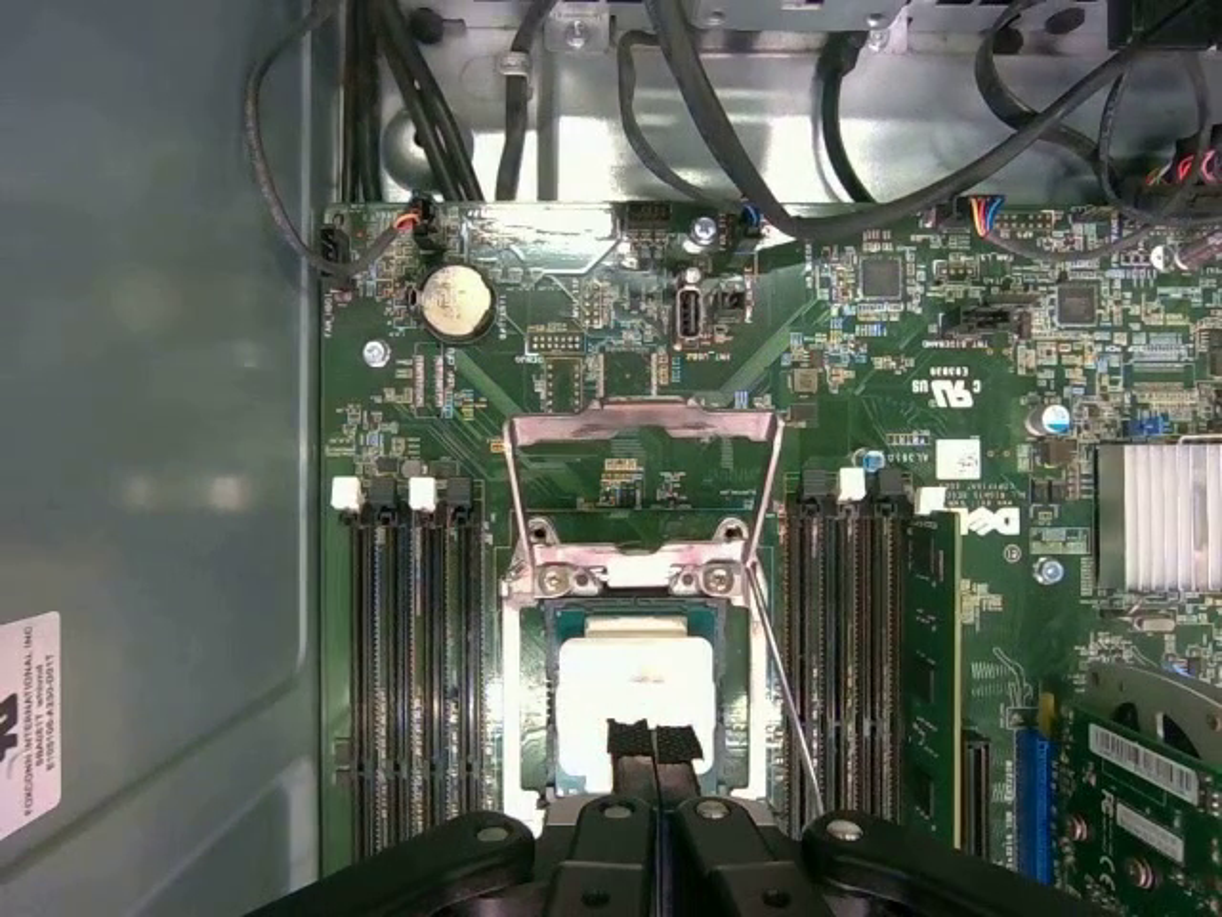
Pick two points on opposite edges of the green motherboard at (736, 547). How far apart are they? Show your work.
Physical size ≈ 23.6 cm
Edge pixels: (321, 539), (1143, 555)
Apparent size = √((1143 − 321)² + (555 − 539)²) = 822 px
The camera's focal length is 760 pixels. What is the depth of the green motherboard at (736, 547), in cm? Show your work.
Distance from the camera = focal length × physical size / apparent size = 760 × 23.6 / 822 = 21.8 cm
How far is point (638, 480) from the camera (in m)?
0.222
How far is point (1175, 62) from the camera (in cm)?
23.5
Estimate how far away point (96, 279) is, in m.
0.128
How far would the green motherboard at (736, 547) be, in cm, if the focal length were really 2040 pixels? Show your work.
Distance from the camera = focal length × physical size / apparent size = 2040 × 23.6 / 822 = 58.6 cm
